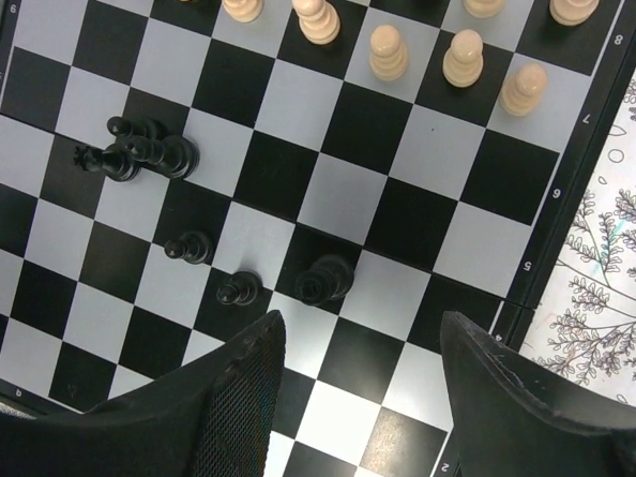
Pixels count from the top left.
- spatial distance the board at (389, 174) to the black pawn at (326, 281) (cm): 5.3
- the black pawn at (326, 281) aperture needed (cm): 1.7
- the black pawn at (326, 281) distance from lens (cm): 18.8
